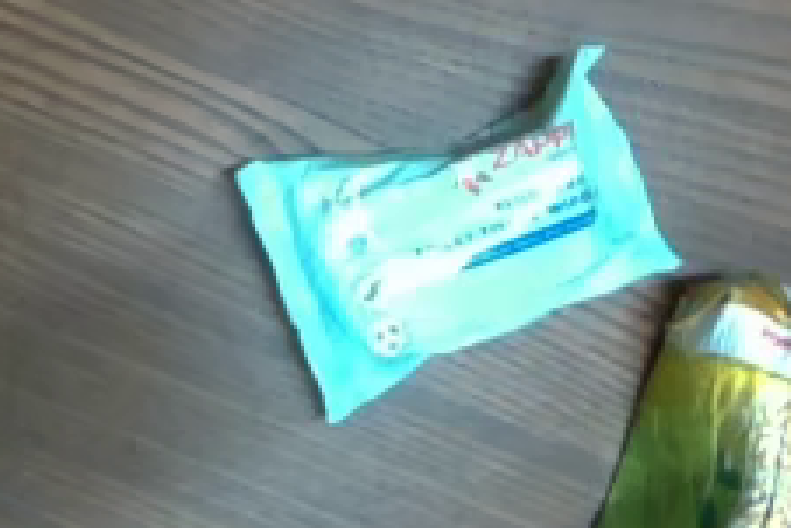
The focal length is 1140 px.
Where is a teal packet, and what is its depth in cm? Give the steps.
Position in the image: (432, 250)
Edge pixels: (284, 296), (635, 163)
Size in pixels = sqrt((635 - 284)**2 + (296 - 163)**2) = 375 px
Real size ~ 12.3 cm
Depth = focal length * real size / size in pixels = 1140 * 12.3 / 375 = 37.4 cm
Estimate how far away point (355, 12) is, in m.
0.382
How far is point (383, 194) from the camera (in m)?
0.350
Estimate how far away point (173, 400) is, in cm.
37.0
